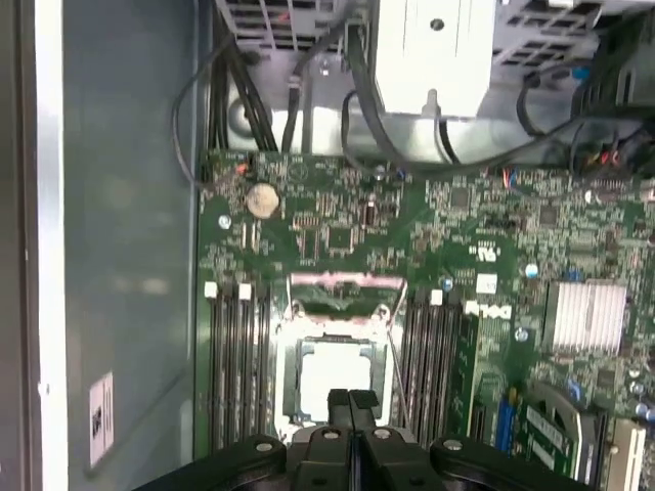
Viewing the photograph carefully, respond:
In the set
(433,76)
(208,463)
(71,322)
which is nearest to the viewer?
(208,463)

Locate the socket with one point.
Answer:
[291, 382]

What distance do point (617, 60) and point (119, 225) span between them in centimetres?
23.0

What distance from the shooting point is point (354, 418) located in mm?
128

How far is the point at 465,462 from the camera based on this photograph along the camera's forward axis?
101 mm

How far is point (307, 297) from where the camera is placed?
0.860ft

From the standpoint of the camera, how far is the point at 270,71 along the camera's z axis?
0.861 ft

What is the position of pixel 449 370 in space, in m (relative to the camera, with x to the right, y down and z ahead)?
(0.081, 0.078, 0.265)

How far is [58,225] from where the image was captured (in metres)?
0.106

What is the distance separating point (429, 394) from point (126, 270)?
0.662ft

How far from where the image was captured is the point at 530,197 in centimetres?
25.8

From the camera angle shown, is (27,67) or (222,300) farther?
(222,300)

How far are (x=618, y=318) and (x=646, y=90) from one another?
148 millimetres

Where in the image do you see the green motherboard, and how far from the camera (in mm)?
[347, 231], 259 mm

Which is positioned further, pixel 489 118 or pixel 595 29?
pixel 489 118

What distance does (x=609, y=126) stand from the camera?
258mm

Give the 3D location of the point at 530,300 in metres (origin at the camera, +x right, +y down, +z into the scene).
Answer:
(0.134, 0.032, 0.264)

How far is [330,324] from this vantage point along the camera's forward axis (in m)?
0.259

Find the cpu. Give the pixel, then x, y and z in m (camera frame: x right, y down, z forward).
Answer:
(333, 377), at (0.005, 0.081, 0.260)

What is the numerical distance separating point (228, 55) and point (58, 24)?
16.0cm
